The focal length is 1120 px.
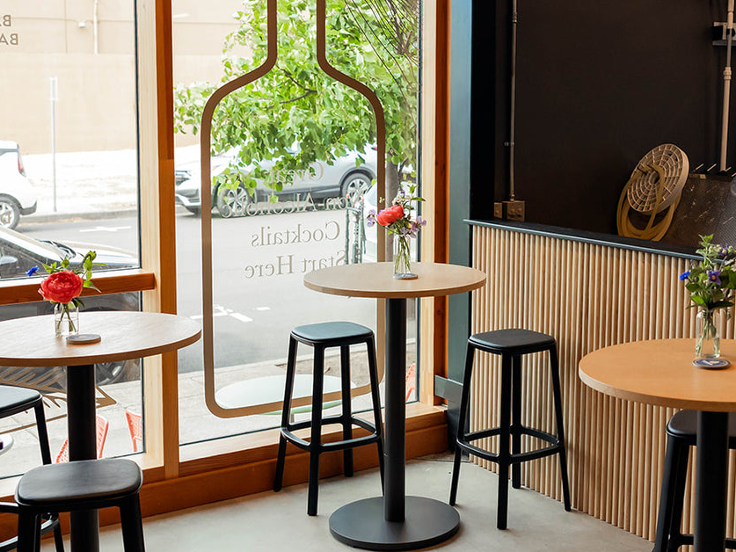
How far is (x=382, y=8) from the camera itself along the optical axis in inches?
192

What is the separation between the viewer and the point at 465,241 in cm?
486

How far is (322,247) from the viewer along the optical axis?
483 centimetres

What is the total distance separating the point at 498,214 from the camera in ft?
15.9

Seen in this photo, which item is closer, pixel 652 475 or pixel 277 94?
pixel 652 475

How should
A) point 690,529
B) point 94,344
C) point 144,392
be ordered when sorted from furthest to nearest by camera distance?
point 144,392, point 690,529, point 94,344

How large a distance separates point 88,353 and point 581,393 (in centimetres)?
200

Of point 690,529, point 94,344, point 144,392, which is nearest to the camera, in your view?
point 94,344

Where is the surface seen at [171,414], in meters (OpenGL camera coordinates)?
(-0.75, -0.54, -4.39)

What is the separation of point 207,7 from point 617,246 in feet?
6.04

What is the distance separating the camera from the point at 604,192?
16.8 ft

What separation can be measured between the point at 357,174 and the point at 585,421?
1494mm

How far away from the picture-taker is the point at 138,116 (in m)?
4.37

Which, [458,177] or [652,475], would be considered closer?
[652,475]

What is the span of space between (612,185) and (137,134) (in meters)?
2.14

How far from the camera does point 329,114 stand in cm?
478

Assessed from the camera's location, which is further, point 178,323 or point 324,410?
point 324,410

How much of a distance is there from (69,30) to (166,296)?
40.7 inches

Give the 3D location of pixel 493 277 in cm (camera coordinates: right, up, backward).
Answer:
(53, -1, -469)

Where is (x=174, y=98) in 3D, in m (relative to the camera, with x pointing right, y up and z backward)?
(-0.74, 0.68, -4.42)

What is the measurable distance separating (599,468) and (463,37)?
6.24ft

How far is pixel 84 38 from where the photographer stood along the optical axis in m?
4.23

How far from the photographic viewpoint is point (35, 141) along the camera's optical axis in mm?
4193
